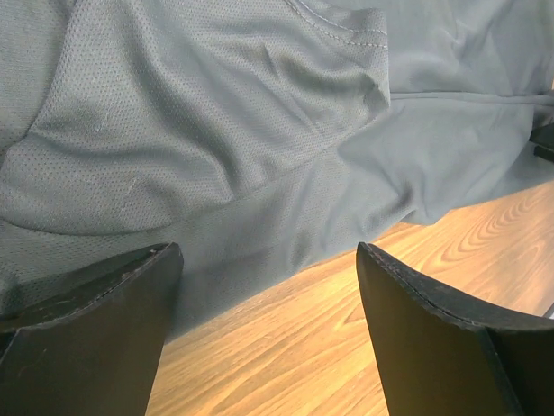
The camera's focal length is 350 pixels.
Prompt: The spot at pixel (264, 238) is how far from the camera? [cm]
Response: 17.7 centimetres

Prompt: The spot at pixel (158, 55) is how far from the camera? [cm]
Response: 13.7 centimetres

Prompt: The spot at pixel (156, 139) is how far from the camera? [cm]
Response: 13.9 centimetres

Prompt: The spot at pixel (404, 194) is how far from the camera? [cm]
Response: 24.7 centimetres

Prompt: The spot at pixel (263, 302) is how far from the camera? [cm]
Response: 18.7 centimetres

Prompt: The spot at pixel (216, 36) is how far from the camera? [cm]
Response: 15.3 centimetres

